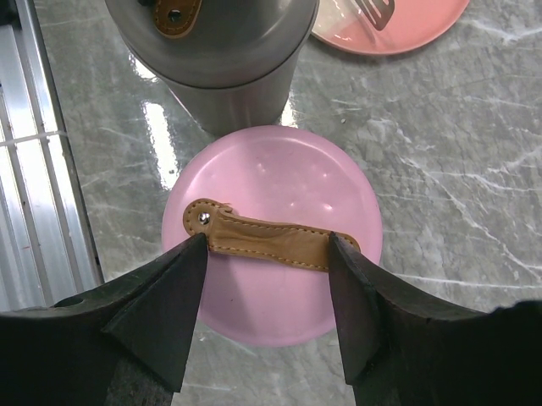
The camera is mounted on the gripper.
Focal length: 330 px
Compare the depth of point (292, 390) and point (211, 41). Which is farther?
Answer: Point (292, 390)
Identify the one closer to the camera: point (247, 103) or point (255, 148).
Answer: Point (255, 148)
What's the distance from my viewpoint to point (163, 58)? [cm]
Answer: 15.5 cm
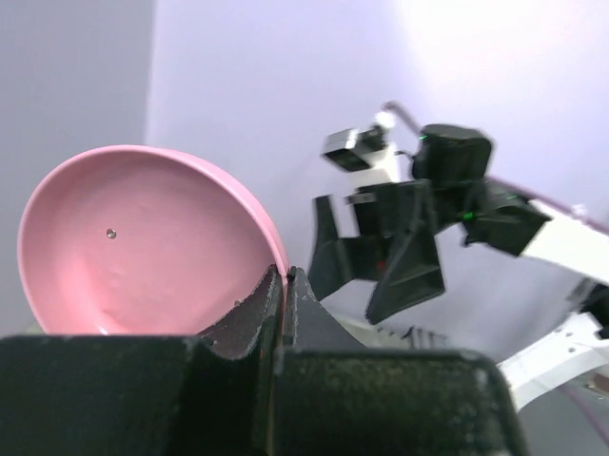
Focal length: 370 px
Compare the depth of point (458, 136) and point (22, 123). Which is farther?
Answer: Point (22, 123)
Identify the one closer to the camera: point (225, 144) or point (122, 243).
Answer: Point (122, 243)
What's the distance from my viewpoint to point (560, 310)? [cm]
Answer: 82.0 cm
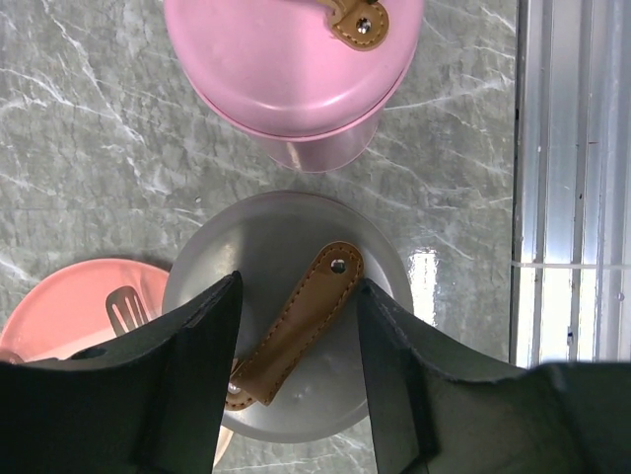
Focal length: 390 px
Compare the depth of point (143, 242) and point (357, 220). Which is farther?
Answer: Point (143, 242)
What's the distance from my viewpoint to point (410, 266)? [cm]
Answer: 31.2 cm
